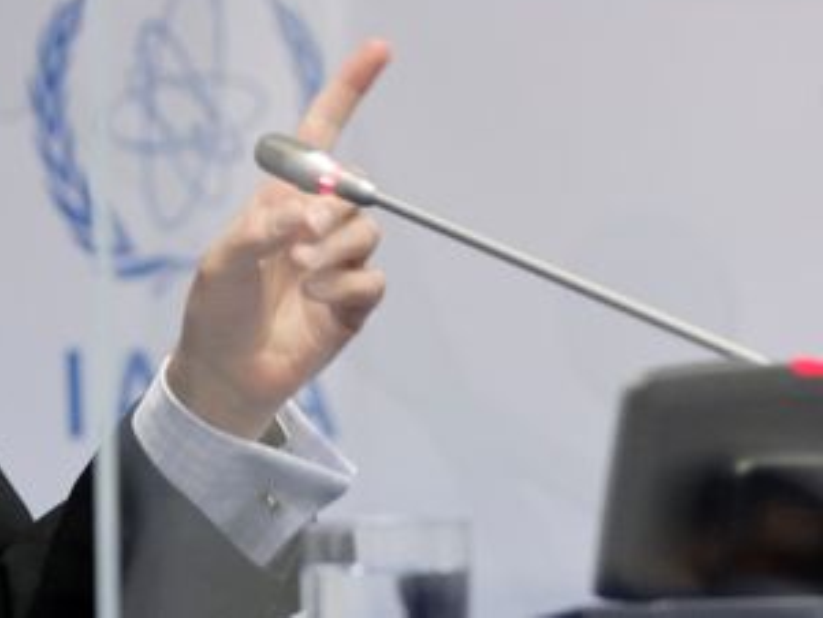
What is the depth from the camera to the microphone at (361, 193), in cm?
305.1
